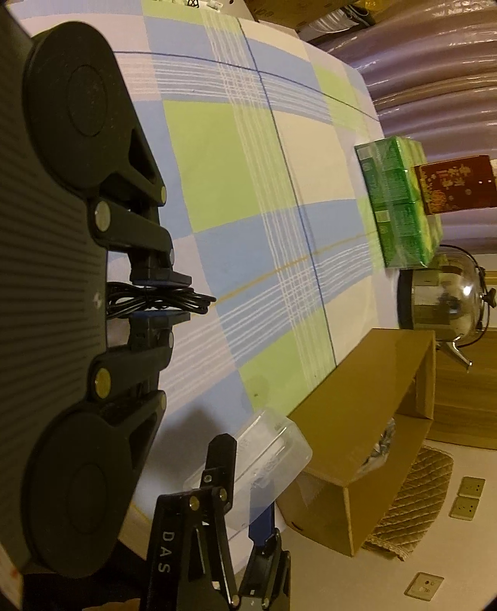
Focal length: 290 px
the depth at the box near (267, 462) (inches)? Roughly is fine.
approximately 6in
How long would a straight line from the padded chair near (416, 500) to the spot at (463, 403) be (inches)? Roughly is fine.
approximately 14in
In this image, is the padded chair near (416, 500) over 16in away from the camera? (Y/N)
Y
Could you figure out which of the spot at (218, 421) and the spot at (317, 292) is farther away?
the spot at (317, 292)
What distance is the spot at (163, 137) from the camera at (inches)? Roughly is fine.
approximately 9in
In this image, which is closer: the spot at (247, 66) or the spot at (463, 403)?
the spot at (247, 66)
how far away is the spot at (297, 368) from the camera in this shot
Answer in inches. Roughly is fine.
approximately 14in
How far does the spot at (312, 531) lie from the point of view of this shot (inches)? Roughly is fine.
approximately 12in
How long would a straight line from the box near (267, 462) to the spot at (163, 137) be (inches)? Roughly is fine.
approximately 11in
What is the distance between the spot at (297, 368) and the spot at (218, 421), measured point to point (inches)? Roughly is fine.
approximately 5in
